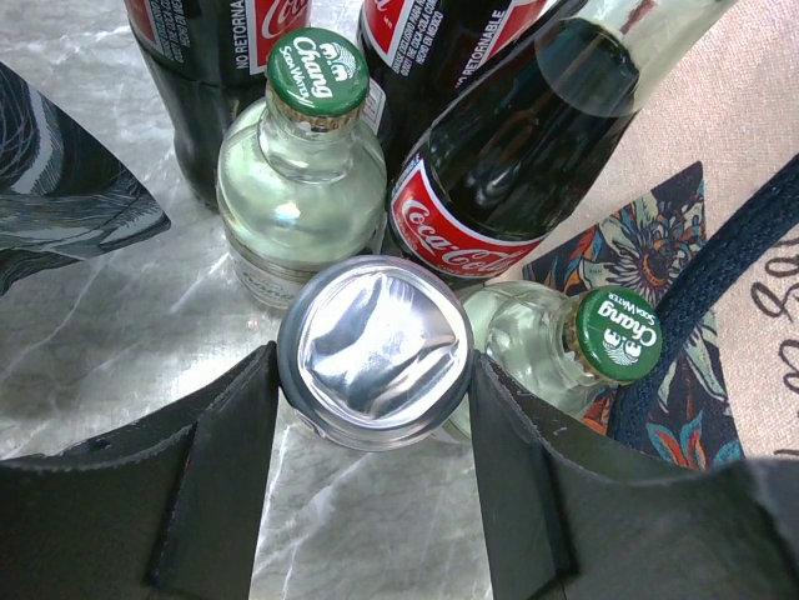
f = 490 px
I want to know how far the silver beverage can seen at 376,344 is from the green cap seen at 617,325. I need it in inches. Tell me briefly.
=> Roughly 2.6 inches.
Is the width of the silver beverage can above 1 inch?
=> Yes
